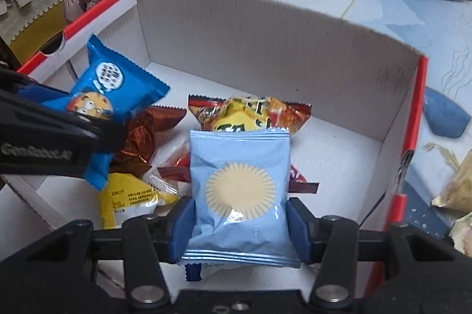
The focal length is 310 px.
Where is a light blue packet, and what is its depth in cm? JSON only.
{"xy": [239, 172], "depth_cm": 15.2}
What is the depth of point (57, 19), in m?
1.42
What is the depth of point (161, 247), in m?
0.09
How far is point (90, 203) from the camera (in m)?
0.24
